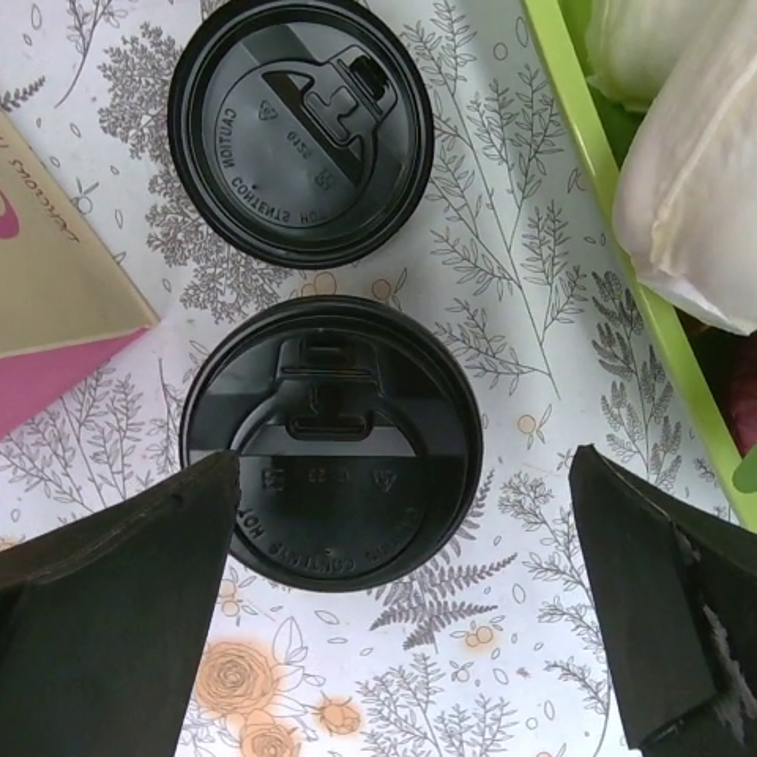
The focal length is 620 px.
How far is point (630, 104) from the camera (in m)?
0.208
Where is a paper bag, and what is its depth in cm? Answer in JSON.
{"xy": [19, 303], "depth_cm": 18.2}
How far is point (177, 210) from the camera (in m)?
0.259
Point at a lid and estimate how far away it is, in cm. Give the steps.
Pixel: (303, 126)
Endpoints: (169, 134), (432, 134)
Apparent span = 432 - 169 = 263 px
Real span ~ 9.3 cm
Distance from the camera = focal length * real span / apparent span = 620 * 9.3 / 263 = 21.9 cm
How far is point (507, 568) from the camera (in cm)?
29.3
